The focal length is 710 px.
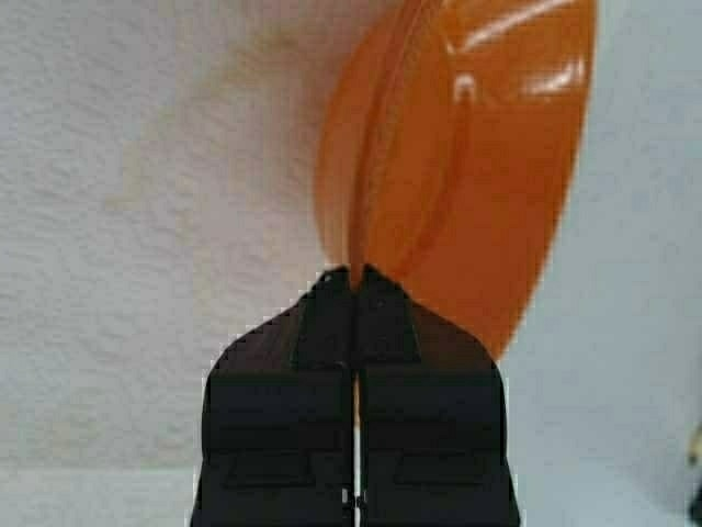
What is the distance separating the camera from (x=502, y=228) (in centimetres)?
26.2

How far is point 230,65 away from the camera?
194 millimetres

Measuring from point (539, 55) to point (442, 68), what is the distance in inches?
1.45

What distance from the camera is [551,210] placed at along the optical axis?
26.4cm

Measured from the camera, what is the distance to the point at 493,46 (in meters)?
0.240

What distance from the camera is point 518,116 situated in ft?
0.836

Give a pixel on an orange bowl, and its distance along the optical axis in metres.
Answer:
[483, 165], 0.258 metres

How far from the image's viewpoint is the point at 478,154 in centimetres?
25.6

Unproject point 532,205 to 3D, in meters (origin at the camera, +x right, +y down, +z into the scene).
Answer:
(0.056, -0.016, 0.264)

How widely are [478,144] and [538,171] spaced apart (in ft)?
0.084

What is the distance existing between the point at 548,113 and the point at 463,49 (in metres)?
0.041

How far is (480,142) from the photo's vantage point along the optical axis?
255mm

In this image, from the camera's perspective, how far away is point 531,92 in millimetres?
252

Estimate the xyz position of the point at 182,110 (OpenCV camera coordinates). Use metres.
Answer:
(-0.054, -0.037, 0.190)

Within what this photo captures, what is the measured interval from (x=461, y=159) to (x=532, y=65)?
0.041 meters
